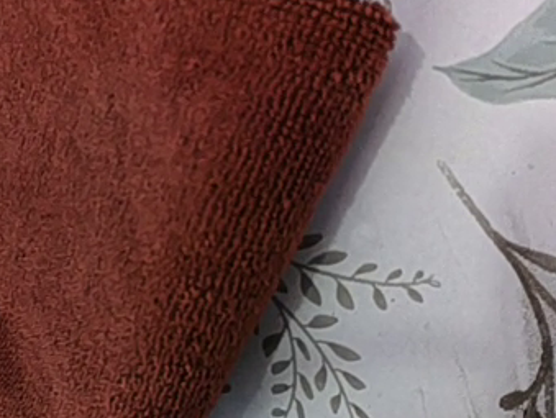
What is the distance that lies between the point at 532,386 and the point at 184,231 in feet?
0.203

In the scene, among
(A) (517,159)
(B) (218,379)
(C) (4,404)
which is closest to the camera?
(A) (517,159)

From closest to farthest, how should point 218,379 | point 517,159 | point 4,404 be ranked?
point 517,159 < point 218,379 < point 4,404

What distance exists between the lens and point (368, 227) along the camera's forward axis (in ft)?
0.293

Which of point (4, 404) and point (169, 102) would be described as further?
point (4, 404)

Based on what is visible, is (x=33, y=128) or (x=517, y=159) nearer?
(x=517, y=159)

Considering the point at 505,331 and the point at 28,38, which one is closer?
the point at 505,331

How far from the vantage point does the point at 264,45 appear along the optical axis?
85mm

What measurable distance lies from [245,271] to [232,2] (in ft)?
0.145

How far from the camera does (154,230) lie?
0.319 ft

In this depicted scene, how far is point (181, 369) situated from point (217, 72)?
52 mm

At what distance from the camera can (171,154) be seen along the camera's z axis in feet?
0.310

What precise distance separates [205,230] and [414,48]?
0.147 feet

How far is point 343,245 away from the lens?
0.300 feet

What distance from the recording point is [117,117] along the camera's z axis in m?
0.101

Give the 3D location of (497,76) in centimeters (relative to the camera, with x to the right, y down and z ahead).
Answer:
(3.3, -2.0, 7.8)

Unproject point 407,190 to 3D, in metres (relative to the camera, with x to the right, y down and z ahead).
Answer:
(0.020, -0.003, 0.086)

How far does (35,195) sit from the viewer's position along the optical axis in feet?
0.377

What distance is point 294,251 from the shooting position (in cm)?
9.4

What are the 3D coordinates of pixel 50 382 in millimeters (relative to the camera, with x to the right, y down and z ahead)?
(-51, 39, 114)

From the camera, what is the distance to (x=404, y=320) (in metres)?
0.087

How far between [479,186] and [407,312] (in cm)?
2.3
